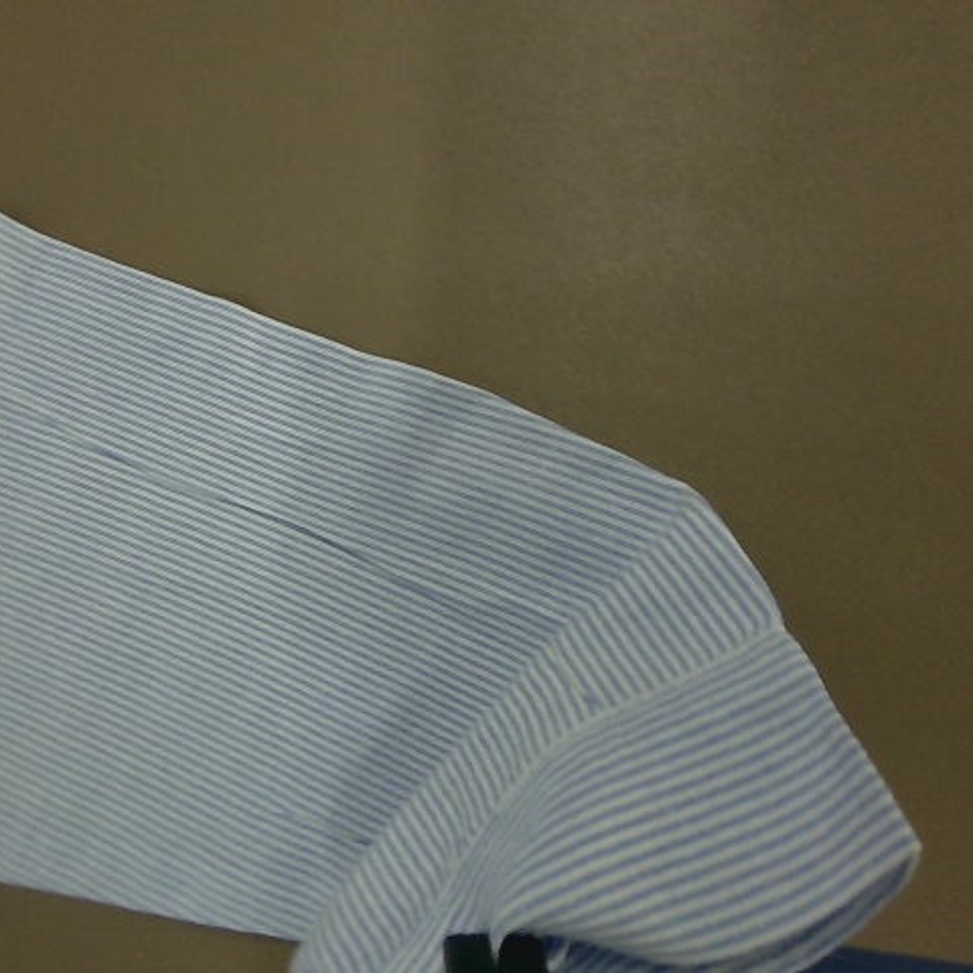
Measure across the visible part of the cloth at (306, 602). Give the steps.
Real span ≈ 14.6 cm
Endpoints: (208, 923), (382, 359)
Span in the image = √((382 - 208)² + (923 - 359)²) = 590 px
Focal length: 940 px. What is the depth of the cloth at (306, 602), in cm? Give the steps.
Distance from the camera = focal length × real span / span in the image = 940 × 14.6 / 590 = 23.3 cm
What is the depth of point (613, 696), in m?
0.179
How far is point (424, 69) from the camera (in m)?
0.250
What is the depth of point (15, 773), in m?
0.241
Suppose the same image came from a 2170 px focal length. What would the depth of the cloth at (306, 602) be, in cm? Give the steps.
Distance from the camera = focal length × real span / span in the image = 2170 × 14.6 / 590 = 53.7 cm
